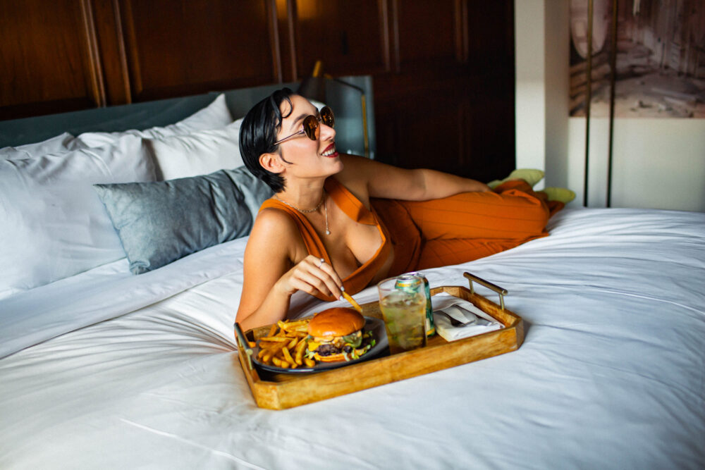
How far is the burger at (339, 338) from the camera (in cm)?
113.8
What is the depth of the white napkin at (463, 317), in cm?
123.7
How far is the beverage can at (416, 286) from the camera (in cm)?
116.6
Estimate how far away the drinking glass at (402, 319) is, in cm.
114.2
